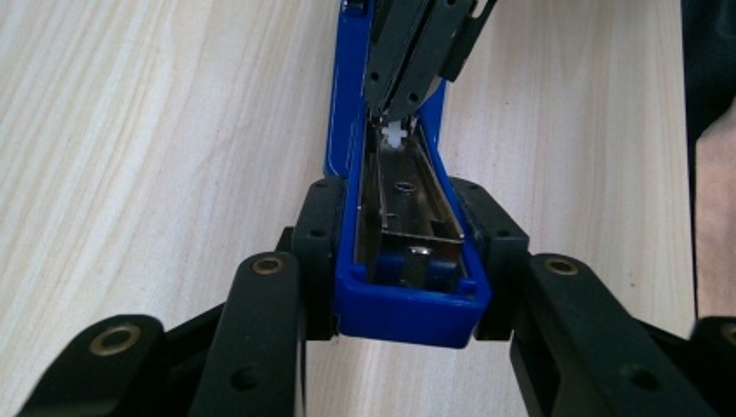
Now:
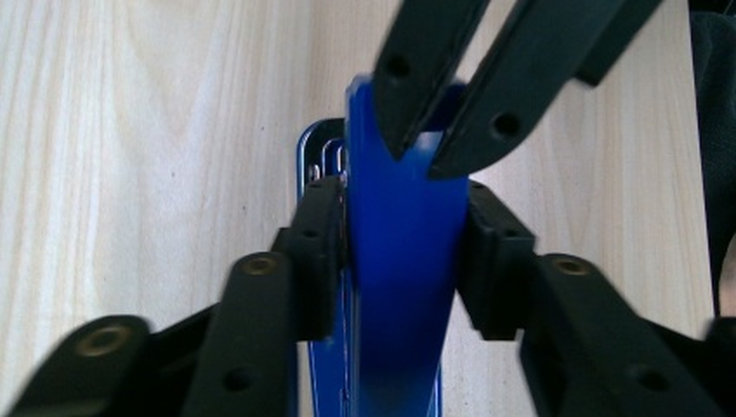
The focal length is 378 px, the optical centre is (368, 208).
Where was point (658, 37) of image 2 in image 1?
out of view
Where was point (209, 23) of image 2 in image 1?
out of view
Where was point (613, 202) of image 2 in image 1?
[602, 54]
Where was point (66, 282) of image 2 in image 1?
[150, 22]
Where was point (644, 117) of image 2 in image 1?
[635, 0]
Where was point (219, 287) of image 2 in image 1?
[267, 48]
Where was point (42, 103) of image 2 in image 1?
out of view
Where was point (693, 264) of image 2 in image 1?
[670, 114]
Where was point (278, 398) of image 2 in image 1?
on the gripper
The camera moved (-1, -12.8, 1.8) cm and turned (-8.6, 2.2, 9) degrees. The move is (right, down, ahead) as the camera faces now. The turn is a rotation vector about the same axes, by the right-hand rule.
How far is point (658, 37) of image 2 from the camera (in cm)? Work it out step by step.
In image 1: out of view, so can't triangulate
Depth ~ 18.6 cm
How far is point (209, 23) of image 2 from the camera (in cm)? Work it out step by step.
In image 1: out of view, so can't triangulate
Depth ~ 16.4 cm
